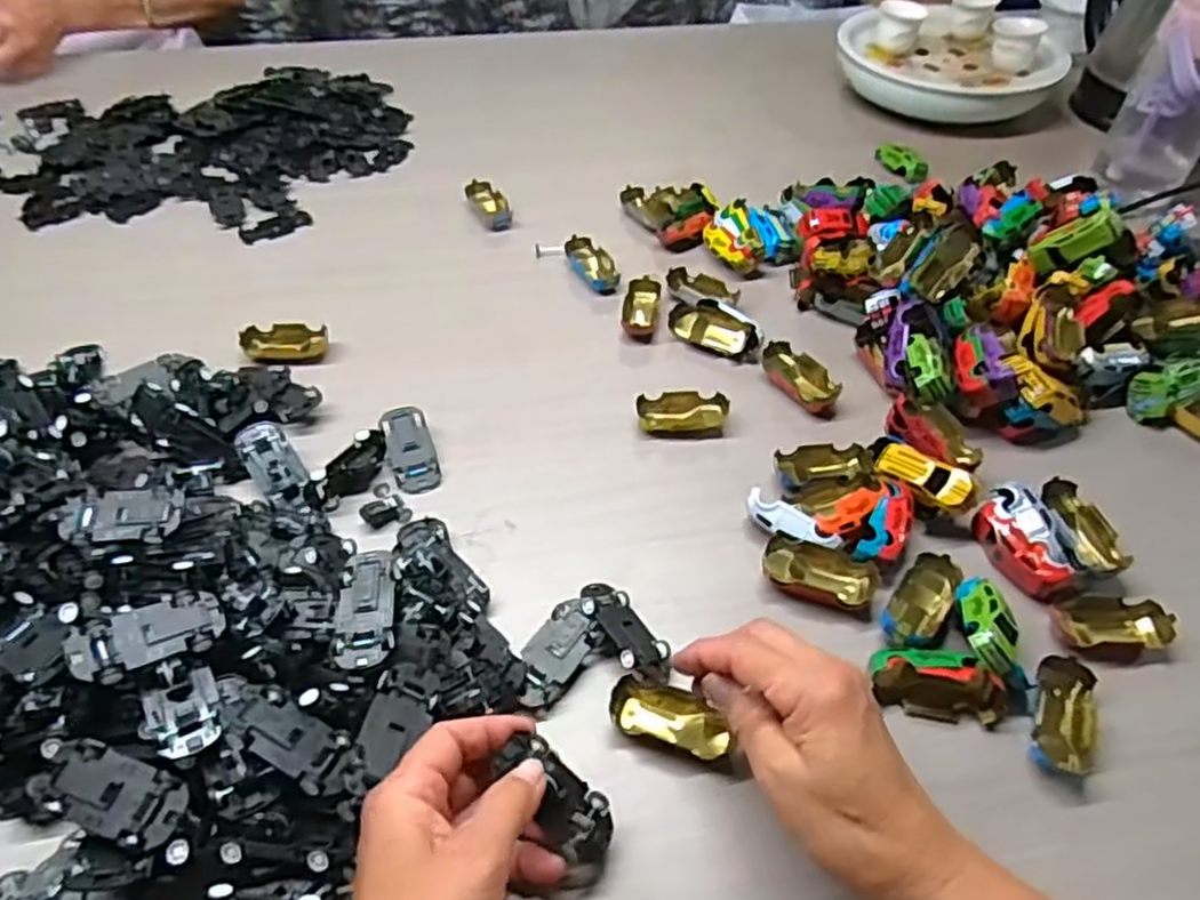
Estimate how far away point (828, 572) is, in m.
0.454
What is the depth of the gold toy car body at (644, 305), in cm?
63.5
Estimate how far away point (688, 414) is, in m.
0.550
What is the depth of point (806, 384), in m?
0.573
